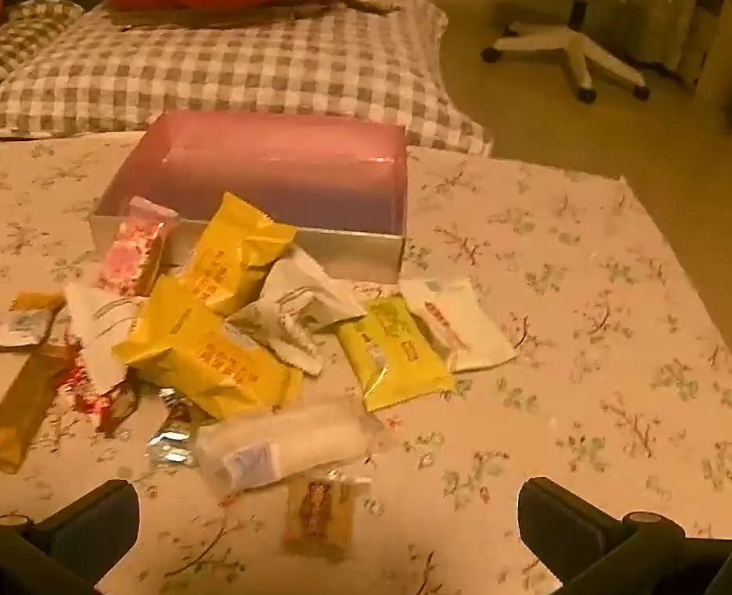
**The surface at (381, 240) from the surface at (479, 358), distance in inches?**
4.3

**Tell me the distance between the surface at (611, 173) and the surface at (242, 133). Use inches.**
43.1

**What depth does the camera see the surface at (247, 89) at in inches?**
23.4

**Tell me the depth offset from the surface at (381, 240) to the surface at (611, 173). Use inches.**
37.2

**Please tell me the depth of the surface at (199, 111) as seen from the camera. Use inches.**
22.2

